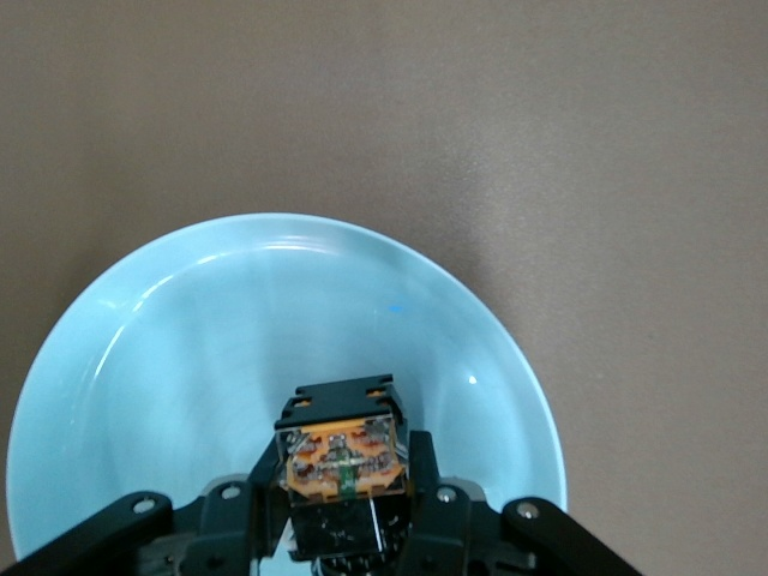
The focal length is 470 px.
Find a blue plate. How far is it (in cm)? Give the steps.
Pixel: (159, 387)
Edges: (22, 395), (519, 350)
Size in pixels = √((519 − 22)² + (395 − 350)²) = 499 px
Physical size ≈ 16.5 cm
Distance = focal length × physical size ÷ size in pixels = 470 × 16.5 ÷ 499 = 15.5 cm
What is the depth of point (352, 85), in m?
0.161
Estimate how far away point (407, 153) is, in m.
0.161
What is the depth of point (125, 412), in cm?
16.8
